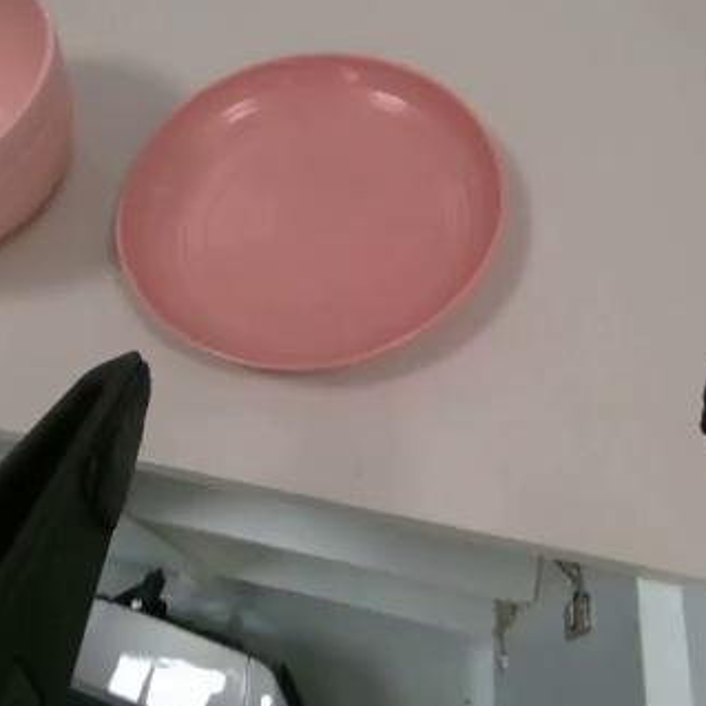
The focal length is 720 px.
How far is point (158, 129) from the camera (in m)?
0.33
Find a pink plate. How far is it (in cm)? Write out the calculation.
Position in the image: (308, 220)
Edges: (118, 212), (501, 212)
Apparent span = 501 - 118 = 383 px
Actual span ≈ 16.9 cm
Depth = focal length · actual span / apparent span = 720 · 16.9 / 383 = 31.8 cm
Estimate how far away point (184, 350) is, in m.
0.31
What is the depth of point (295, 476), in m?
0.28
